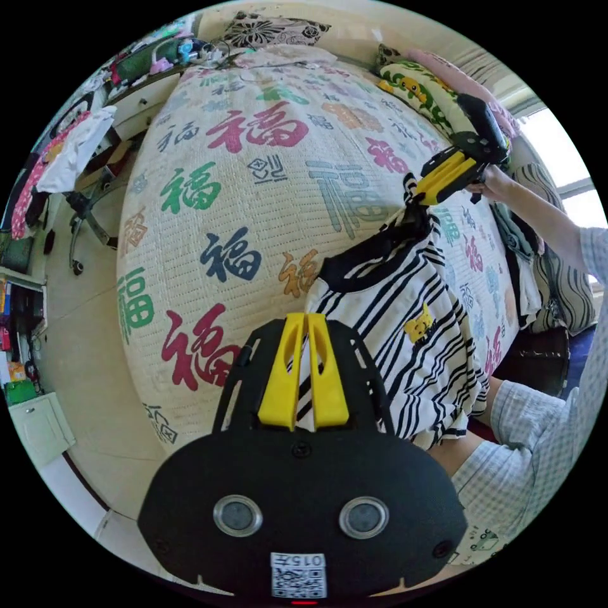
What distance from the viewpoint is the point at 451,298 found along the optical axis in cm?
34.1

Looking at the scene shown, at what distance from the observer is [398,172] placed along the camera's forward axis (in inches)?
14.29

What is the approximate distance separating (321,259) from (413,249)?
0.19m

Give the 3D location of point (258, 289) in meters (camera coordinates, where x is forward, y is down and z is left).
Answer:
(0.269, -0.030, 0.077)

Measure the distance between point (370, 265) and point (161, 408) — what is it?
444 mm

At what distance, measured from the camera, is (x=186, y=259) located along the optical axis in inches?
9.55

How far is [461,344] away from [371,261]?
34.5 cm

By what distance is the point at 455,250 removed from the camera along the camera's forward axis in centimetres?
38.1

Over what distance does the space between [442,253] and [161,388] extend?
65.6cm

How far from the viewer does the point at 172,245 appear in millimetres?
236

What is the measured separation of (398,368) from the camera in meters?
0.30

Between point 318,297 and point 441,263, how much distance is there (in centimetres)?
32.0

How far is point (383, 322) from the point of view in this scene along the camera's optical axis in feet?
0.94

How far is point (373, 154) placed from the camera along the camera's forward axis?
34.7cm

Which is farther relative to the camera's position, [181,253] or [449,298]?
[449,298]

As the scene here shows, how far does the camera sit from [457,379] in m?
0.35

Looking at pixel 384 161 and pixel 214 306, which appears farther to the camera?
pixel 384 161

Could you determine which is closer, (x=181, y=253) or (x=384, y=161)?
(x=181, y=253)

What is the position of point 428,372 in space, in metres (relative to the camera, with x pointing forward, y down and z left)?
(0.322, 0.137, -0.265)

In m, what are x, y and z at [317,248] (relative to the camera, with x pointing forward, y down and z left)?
(0.293, -0.104, -0.017)

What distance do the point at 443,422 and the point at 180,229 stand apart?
27.52 inches
